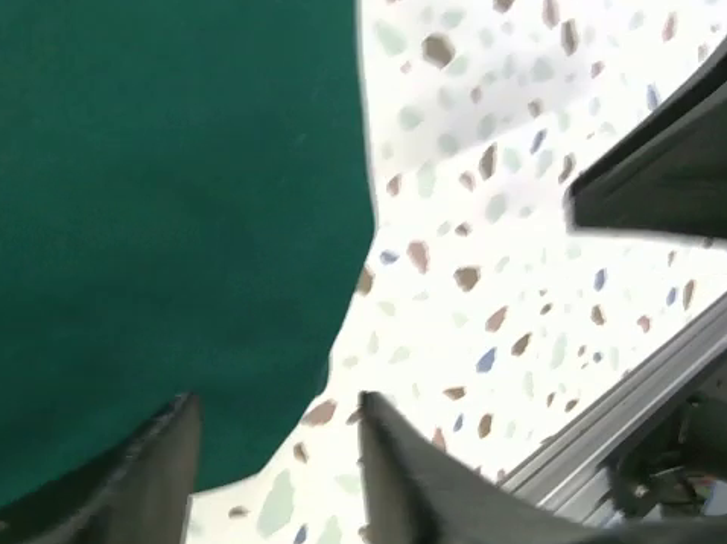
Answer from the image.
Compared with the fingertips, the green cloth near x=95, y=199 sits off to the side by 6.1 cm to the left.
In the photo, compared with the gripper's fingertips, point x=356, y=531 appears lower.
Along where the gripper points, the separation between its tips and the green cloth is 7.1 cm.
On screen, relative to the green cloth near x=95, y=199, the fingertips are lower.
